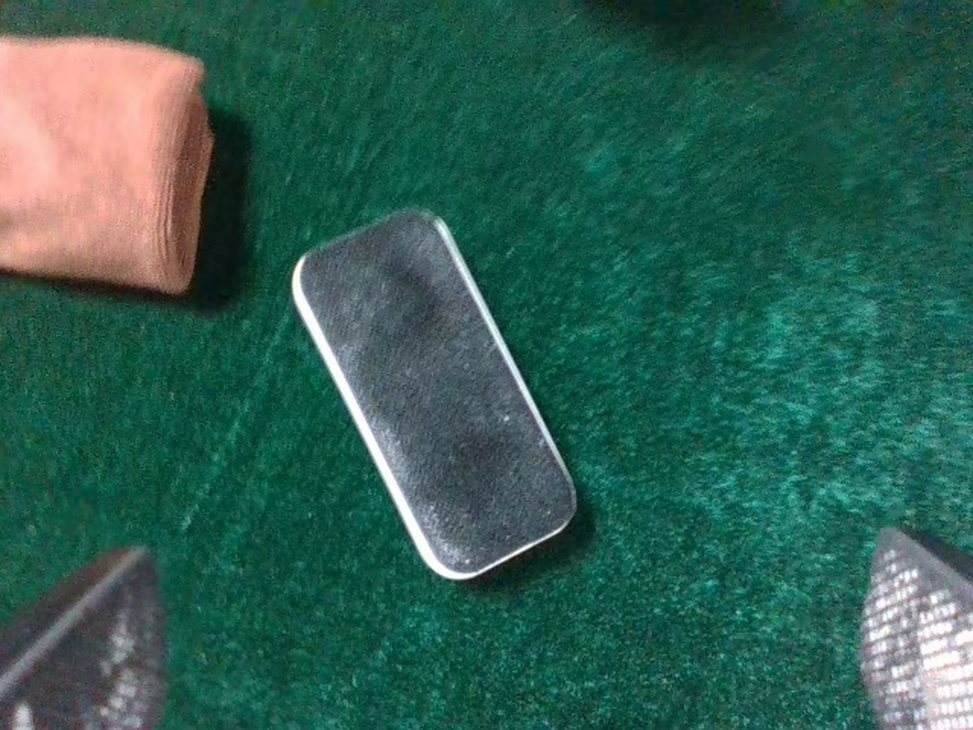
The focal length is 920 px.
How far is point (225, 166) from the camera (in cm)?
34.5
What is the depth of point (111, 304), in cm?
33.3
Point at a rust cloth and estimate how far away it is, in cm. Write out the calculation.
Pixel: (107, 140)
Endpoints: (102, 280), (107, 40)
Apparent size = √((107 - 102)² + (280 - 40)²) = 240 px
Real size ≈ 8.1 cm
Depth = focal length × real size / apparent size = 920 × 8.1 / 240 = 31.1 cm
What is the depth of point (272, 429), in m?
0.335
